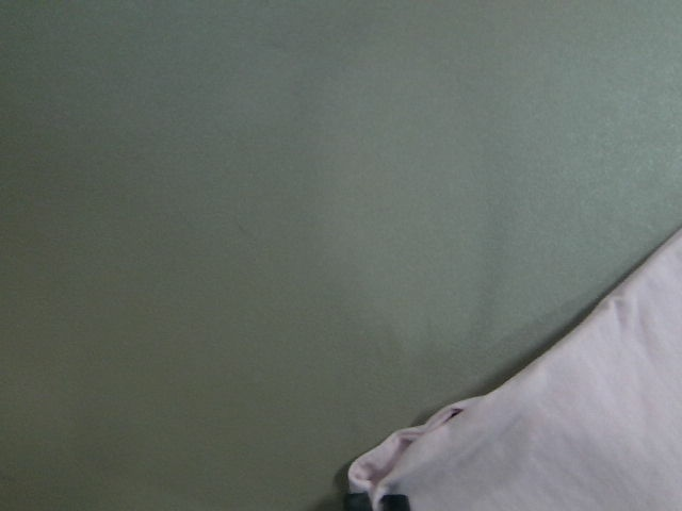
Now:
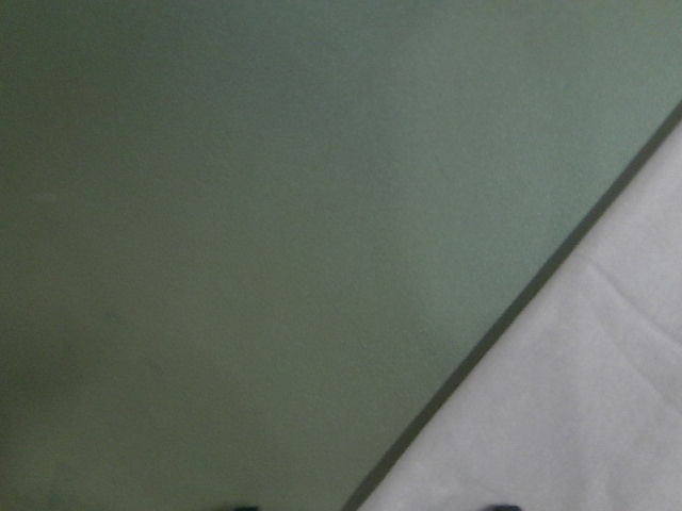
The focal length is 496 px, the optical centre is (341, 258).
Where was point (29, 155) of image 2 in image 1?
out of view
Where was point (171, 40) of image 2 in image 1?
out of view
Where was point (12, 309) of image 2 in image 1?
out of view
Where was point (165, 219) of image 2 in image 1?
out of view
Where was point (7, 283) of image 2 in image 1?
out of view
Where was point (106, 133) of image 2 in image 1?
out of view
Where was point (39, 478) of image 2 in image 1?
out of view
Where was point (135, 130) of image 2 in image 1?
out of view
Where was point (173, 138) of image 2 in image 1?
out of view
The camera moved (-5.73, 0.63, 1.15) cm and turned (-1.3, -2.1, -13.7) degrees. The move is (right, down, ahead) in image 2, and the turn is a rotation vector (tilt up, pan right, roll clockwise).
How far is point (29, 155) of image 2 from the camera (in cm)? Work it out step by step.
Same point in image 1: out of view, so can't triangulate
Depth ≈ 15.8 cm
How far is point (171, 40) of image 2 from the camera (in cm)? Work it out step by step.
Same point in image 1: out of view, so can't triangulate
Depth ≈ 16.2 cm
